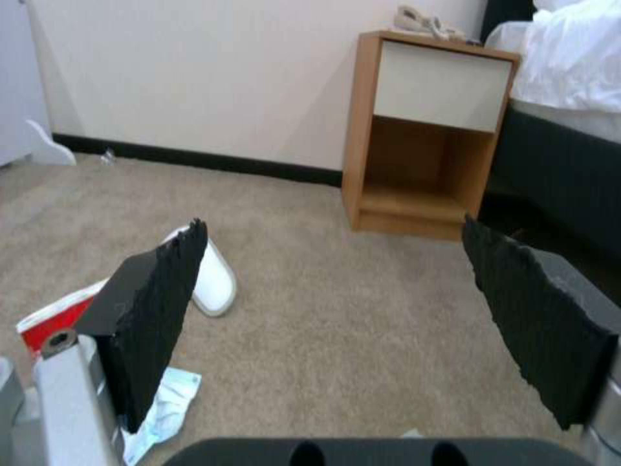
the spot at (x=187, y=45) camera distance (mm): 1106
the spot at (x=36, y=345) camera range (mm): 452
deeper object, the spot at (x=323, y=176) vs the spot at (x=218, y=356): spot at (x=323, y=176)
